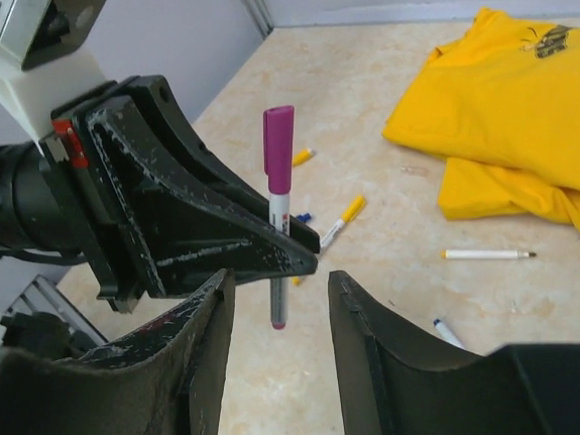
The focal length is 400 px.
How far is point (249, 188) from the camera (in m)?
0.206
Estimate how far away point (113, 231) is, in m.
0.184
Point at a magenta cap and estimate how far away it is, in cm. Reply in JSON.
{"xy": [277, 118], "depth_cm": 16.7}
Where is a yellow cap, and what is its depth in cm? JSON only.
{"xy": [358, 204], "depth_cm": 50.0}
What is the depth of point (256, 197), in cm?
20.5
